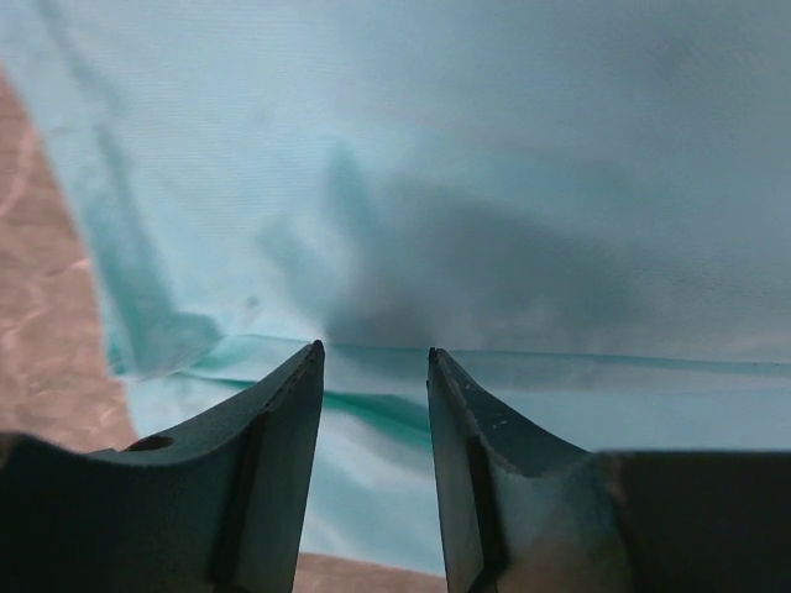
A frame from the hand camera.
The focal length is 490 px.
lateral delta fingertips to the teal fabric at (534,188)
Roughly is fine. Say it as you would aloud.
Right: four centimetres
How far ahead of your fingertips is the teal fabric at (534,188), counting only the way the gripper faces? Roughly is fine. Say it as you would aloud.
Three centimetres
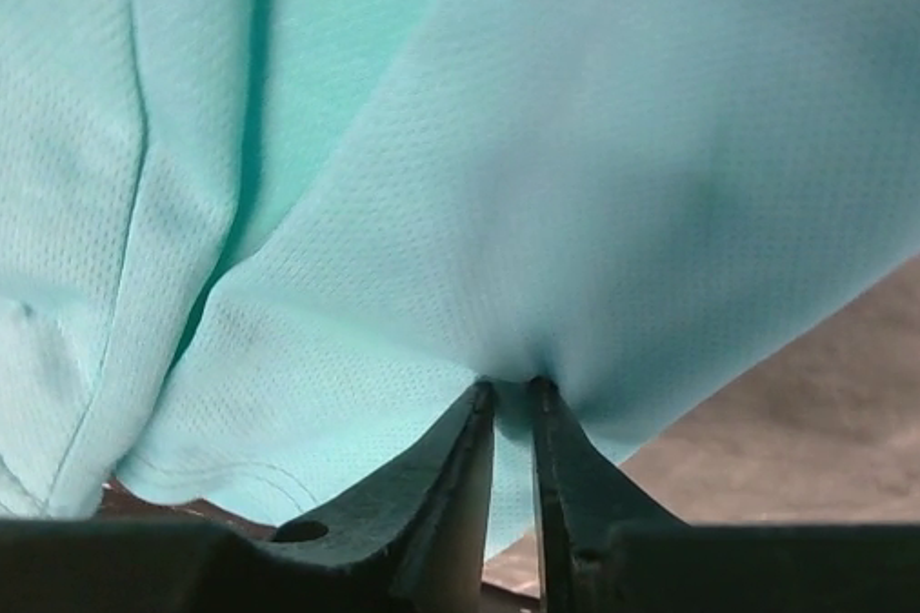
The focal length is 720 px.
lateral delta fingertips to the teal fabric at (311,153)
Roughly is fine. Say it as you would aloud.
Left: three centimetres
